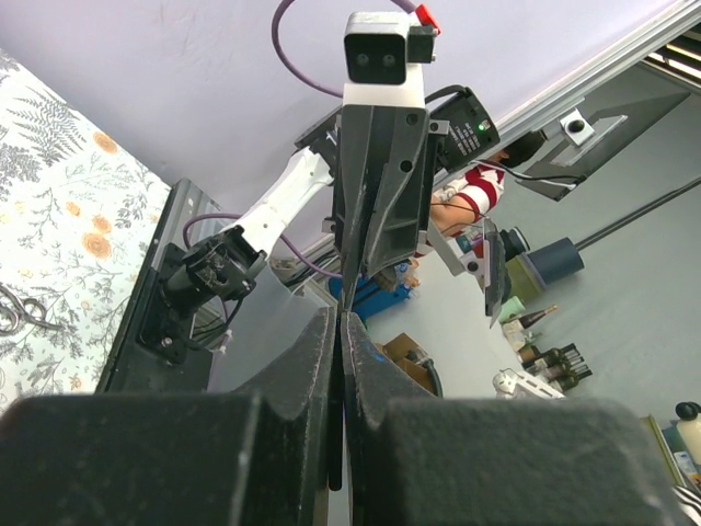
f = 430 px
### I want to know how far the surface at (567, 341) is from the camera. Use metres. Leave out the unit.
2.51

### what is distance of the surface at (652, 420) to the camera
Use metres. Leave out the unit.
2.11

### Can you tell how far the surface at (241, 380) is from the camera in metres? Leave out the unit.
0.64

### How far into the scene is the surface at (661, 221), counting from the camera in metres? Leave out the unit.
2.54

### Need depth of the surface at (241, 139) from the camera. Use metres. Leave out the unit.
0.77

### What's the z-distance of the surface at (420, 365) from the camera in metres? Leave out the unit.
2.28

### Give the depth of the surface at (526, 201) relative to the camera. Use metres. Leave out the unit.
3.04

